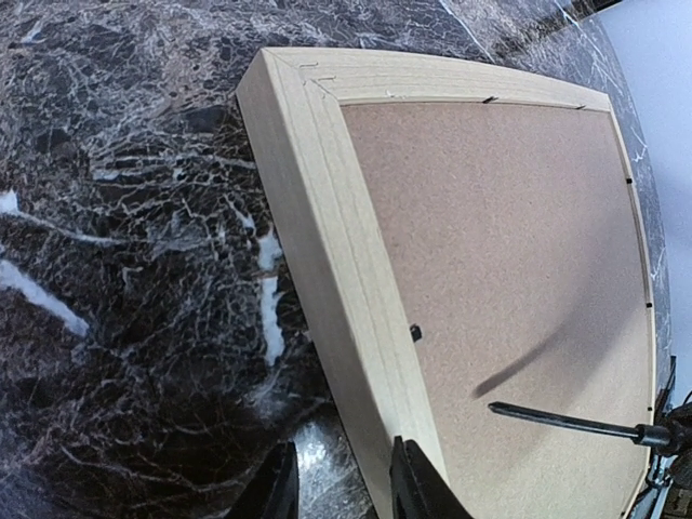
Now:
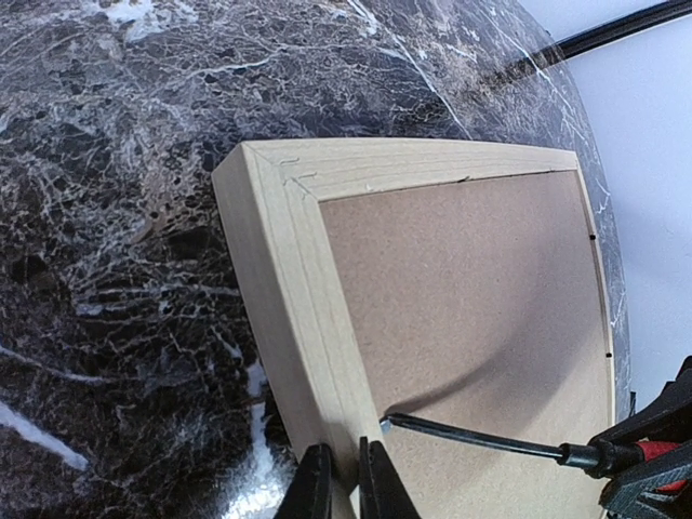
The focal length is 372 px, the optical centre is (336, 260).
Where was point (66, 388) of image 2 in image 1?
[75, 249]
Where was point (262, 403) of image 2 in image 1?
[274, 278]
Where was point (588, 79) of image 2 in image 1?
[621, 30]
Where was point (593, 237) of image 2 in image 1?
[629, 181]
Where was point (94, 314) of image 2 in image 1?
[110, 178]
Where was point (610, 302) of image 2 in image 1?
[649, 252]
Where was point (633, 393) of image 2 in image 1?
[673, 356]
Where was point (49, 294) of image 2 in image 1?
[69, 161]
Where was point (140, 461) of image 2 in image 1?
[142, 329]
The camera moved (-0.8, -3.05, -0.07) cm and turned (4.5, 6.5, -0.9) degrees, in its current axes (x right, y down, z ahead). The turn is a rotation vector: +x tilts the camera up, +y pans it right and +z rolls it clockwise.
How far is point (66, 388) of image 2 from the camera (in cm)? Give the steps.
Match in image 1: (75, 249)
Lens distortion: too large to triangulate
Depth by eye ≈ 7.3 cm
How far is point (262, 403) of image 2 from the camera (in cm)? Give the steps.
Match in image 1: (274, 278)
Lens distortion: too large to triangulate
Depth by eye ≈ 10.6 cm
